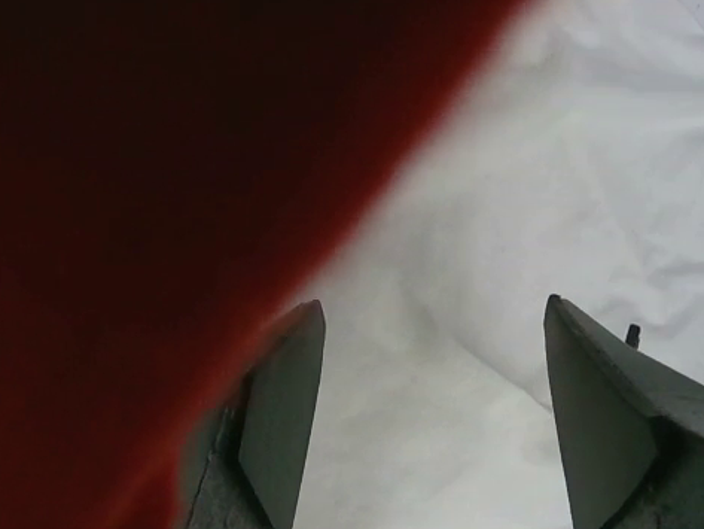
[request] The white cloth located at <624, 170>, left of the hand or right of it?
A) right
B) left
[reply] A
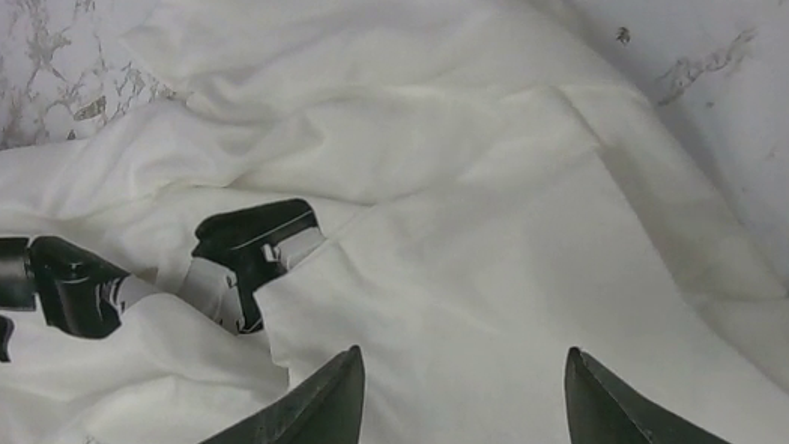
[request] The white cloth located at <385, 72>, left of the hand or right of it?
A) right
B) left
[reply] B
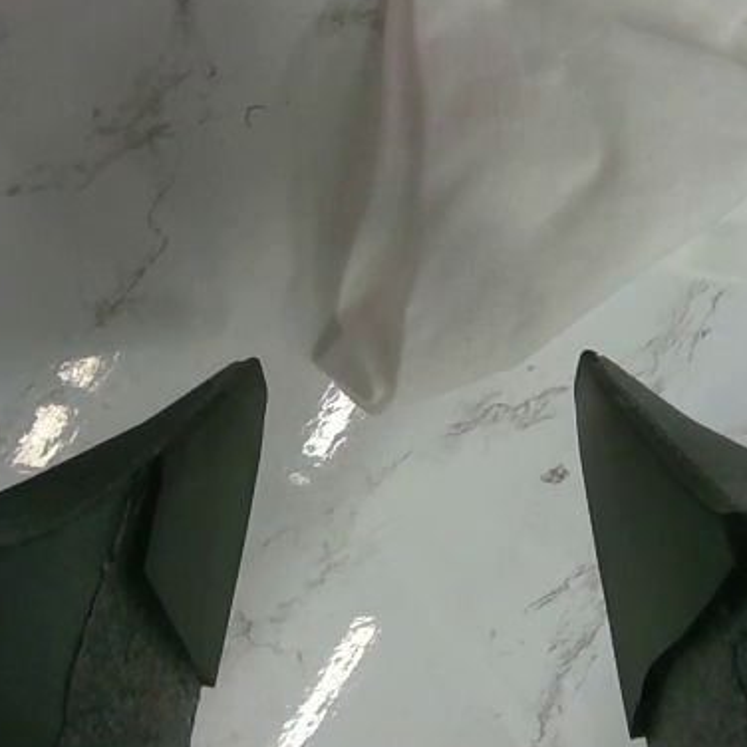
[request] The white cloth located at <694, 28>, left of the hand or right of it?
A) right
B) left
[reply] A
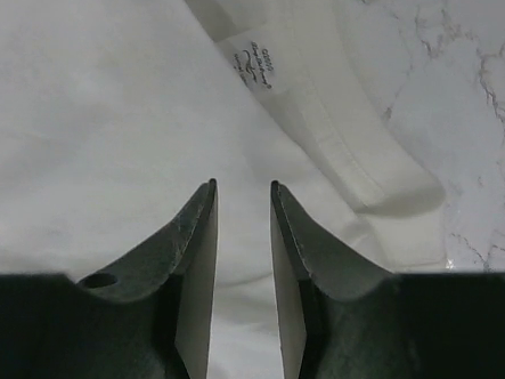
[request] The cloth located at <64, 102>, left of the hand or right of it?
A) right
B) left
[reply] B
